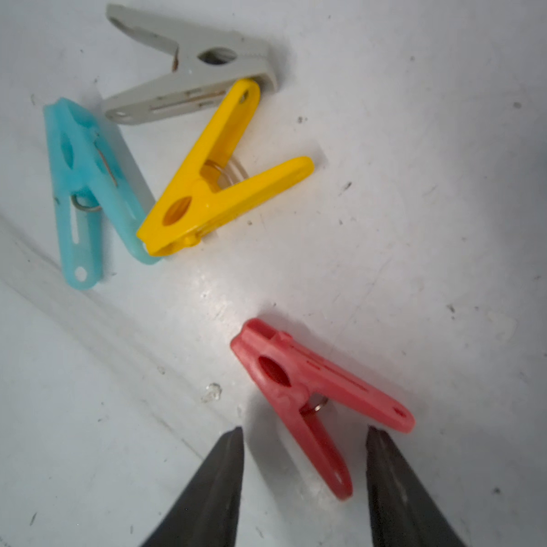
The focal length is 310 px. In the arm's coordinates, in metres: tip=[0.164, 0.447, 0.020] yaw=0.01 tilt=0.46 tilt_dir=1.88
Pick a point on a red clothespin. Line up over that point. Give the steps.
Red clothespin: at (289, 373)
Spot straight below the gripper: (308, 448)
Error right in the picture ≈ -0.005 m
Error up in the picture ≈ 0.023 m
Picture right, in the arm's axes = (cos(yaw), sin(yaw)) = (cos(0.01), sin(0.01)) = (1.000, 0.010)
Picture up, in the arm's axes = (-sin(yaw), cos(yaw)) = (-0.010, 1.000)
Move = error right · picture right + error up · picture up = -0.005 · (1.000, 0.010) + 0.023 · (-0.010, 1.000) = (-0.005, 0.023) m
New position = tip + move = (0.164, 0.447) + (-0.005, 0.023) = (0.159, 0.470) m
Length of the move = √((-0.005)² + 0.023²) = 0.024 m
Lined up to begin with (within 0.02 m)? 0.024 ≥ 0.02, so no
